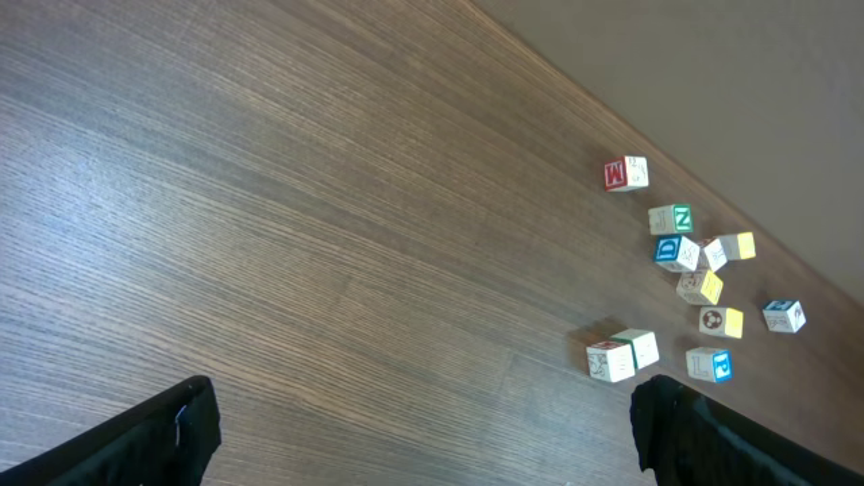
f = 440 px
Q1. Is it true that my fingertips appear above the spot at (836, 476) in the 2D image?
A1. yes

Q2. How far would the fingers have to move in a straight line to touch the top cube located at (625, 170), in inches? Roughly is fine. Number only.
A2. 16

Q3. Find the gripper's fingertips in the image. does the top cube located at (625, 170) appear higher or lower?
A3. higher

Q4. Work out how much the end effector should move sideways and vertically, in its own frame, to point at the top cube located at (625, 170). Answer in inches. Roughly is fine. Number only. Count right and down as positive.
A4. (8, 2)

